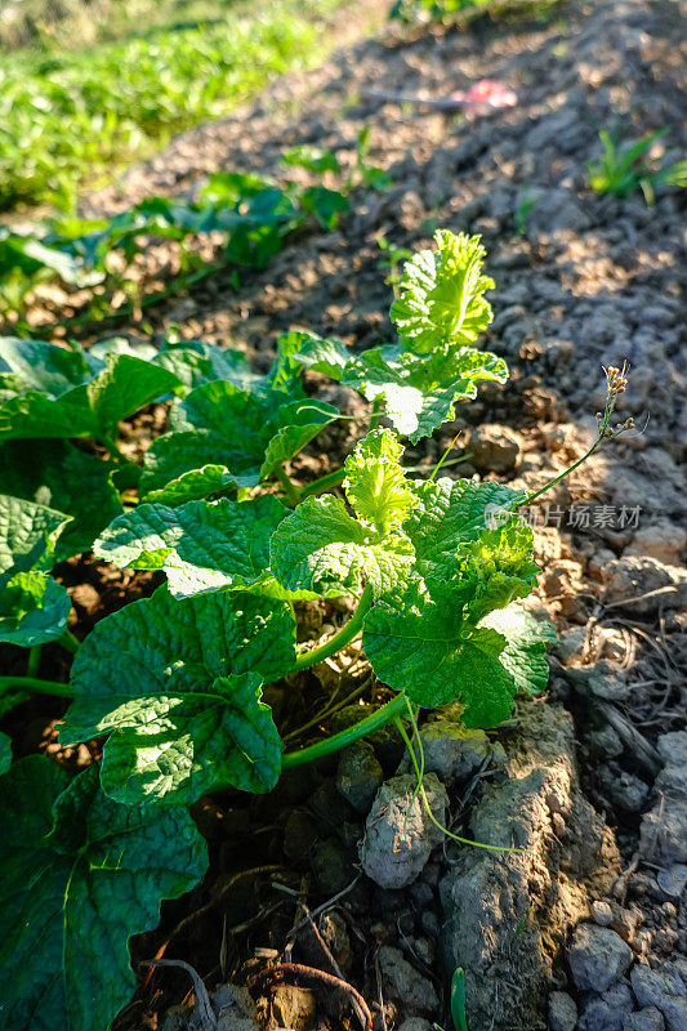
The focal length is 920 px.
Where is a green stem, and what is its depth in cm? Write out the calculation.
Location: (347, 735)
Edges: (282, 768), (405, 704)
Span in the image = √((405 − 282)² + (768 − 704)²) = 139 px
Physical span ≈ 7.9 cm
Depth = focal length × physical span / span in the image = 920 × 7.9 / 139 = 52.3 cm
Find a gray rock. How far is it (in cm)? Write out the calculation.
Location: (402, 830)
Edges: (380, 887), (428, 773)
Span in the image = √((428 − 380)² + (887 − 773)²) = 124 px
Physical span ≈ 6.6 cm
Depth = focal length × physical span / span in the image = 920 × 6.6 / 124 = 49.0 cm
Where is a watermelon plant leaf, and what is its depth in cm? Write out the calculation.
Location: (182, 693)
Edges: (105, 761), (285, 606)
Span in the image = √((285 − 105)² + (761 − 606)²) = 238 px
Physical span ≈ 13.6 cm
Depth = focal length × physical span / span in the image = 920 × 13.6 / 238 = 52.6 cm
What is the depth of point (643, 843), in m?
0.51
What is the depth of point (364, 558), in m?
0.50
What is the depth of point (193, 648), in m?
0.55
